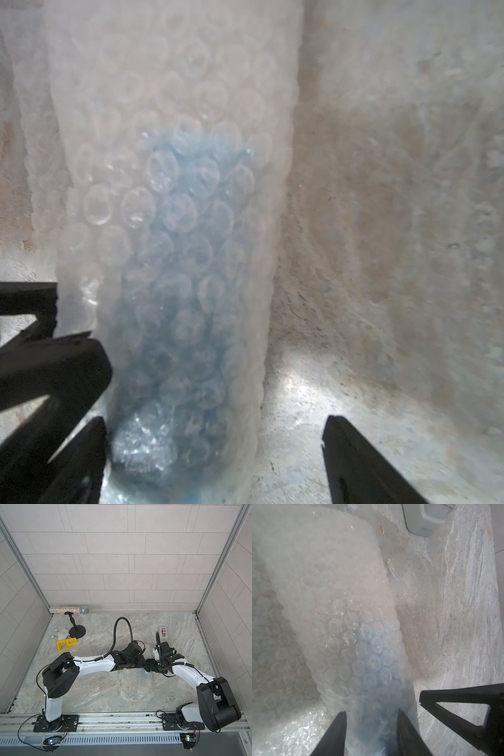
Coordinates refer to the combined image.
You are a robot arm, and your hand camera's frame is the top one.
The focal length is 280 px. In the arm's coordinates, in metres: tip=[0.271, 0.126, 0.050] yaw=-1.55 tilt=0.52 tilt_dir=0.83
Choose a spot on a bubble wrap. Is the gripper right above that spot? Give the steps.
Bubble wrap: at (174, 131)
Spot straight below the gripper: (218, 425)
Error right in the picture ≈ -0.008 m
Error up in the picture ≈ 0.086 m
Picture right, in the arm's axes = (cos(yaw), sin(yaw)) = (cos(-1.55), sin(-1.55)) = (0.021, -1.000)
Picture up, in the arm's axes = (-sin(yaw), cos(yaw)) = (1.000, 0.021)
Move = error right × picture right + error up × picture up = -0.008 × (0.021, -1.000) + 0.086 × (1.000, 0.021) = (0.086, 0.010) m
Target = tip + move = (0.271, 0.126) + (0.086, 0.010) = (0.357, 0.136) m
Distance to move = √(0.086² + 0.010²) = 0.087 m
Lined up (within 0.02 m)? 0.087 ≥ 0.02, so no
